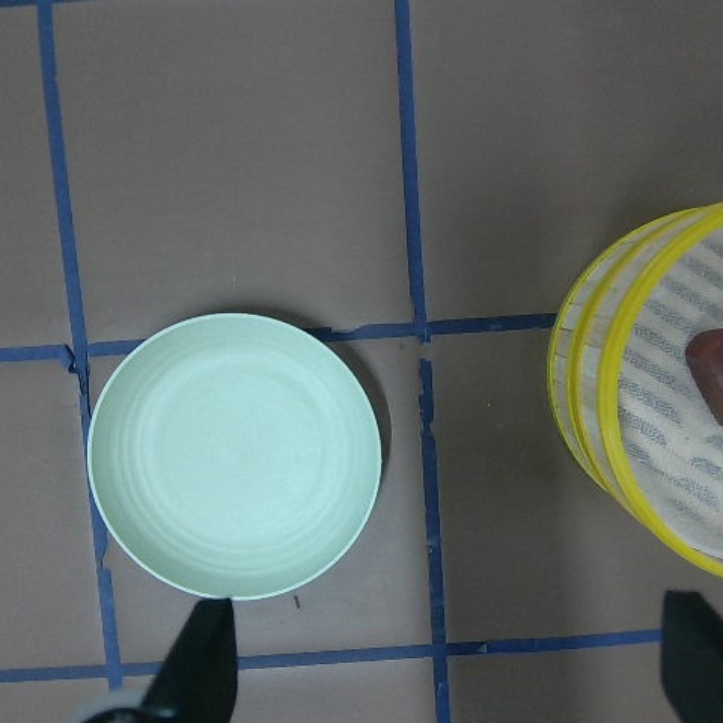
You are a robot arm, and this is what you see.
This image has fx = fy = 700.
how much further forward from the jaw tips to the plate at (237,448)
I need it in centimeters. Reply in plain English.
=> 33.7 cm more.
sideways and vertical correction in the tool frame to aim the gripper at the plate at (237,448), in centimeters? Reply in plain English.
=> You'd move 12.4 cm to the left and 4.1 cm down.
